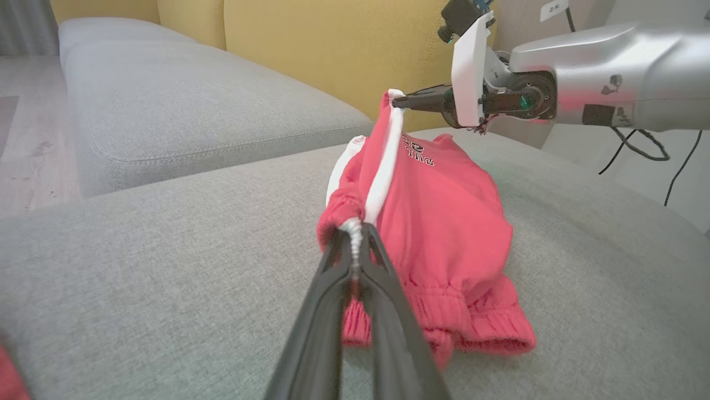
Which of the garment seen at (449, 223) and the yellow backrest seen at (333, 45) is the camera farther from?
The yellow backrest lies farther out.
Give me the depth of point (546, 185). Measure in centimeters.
I'd estimate 38.0 cm.
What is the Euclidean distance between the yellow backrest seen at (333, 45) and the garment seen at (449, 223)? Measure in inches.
29.3 in
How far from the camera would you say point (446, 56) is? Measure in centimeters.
Roughly 60.1 cm from the viewpoint.
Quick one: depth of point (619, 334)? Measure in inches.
Roughly 7.4 in.
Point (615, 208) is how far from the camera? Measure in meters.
About 0.365 m.
